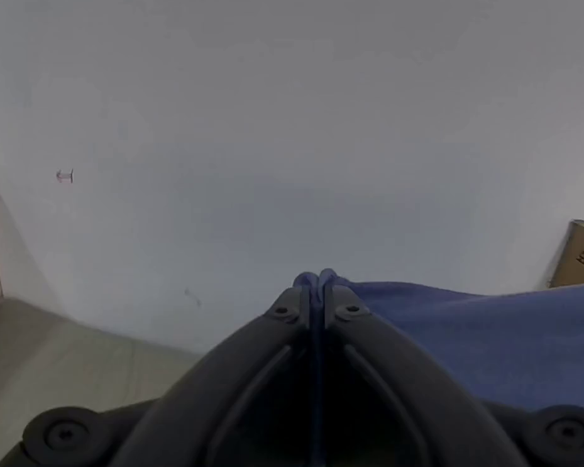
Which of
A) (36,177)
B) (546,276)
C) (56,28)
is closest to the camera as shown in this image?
(56,28)

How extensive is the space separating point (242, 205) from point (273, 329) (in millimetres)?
655

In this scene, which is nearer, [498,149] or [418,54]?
[418,54]

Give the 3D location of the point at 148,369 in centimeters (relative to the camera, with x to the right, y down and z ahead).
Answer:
(-33.5, 33.6, 78.9)

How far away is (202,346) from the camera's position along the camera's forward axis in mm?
878

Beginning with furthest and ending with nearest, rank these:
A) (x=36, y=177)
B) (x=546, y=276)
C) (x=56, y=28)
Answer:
(x=546, y=276)
(x=36, y=177)
(x=56, y=28)

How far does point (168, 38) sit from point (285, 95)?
26.5 centimetres

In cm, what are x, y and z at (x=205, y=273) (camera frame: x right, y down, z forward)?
(-19.4, 9.5, 80.1)

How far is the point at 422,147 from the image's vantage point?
0.693 meters

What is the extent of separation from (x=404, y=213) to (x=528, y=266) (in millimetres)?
412

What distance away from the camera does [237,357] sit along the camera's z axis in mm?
85

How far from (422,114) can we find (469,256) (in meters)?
0.367

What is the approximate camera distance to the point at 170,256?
78.5 cm

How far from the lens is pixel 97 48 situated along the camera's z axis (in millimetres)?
605

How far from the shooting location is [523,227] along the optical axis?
0.772 m

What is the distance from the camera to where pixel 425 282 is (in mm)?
820

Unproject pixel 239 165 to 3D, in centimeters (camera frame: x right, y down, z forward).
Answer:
(-10.7, -13.4, 70.6)

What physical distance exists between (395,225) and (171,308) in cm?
55.4

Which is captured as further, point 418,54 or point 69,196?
point 69,196

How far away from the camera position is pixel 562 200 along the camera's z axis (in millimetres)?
746

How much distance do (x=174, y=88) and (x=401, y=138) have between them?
0.472 m

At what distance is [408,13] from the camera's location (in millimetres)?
582

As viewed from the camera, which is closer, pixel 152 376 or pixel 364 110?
pixel 364 110
